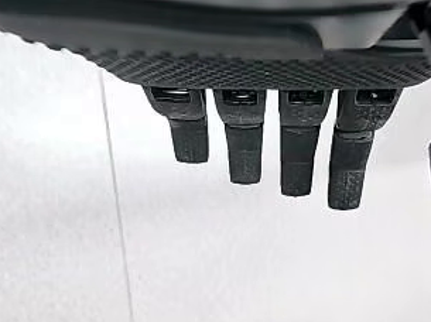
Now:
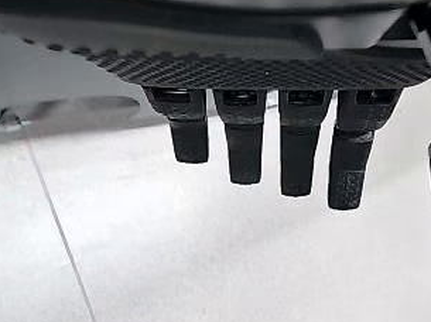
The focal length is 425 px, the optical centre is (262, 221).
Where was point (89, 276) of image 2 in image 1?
[122, 165]
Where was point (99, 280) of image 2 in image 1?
[130, 172]
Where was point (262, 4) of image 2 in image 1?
on the gripper
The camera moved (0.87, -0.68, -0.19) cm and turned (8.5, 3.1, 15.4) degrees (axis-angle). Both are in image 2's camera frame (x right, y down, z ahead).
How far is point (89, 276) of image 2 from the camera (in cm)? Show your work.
Same point in image 1: (122, 165)
Lens distortion: small
With the camera's turn undone = (122, 165) rotated by (-8.5, -3.1, -15.4) degrees = (95, 270)
Shift in x = 95 - 89 = 6 px, too small to triangulate
Estimated depth: about 56.2 cm
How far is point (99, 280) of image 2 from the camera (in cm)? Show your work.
Same point in image 1: (130, 172)
Lens distortion: small
With the camera's turn undone = (130, 172) rotated by (-8.5, -3.1, -15.4) degrees = (105, 275)
Shift in x = 105 - 99 = 6 px, too small to triangulate
Estimated depth: about 57.0 cm
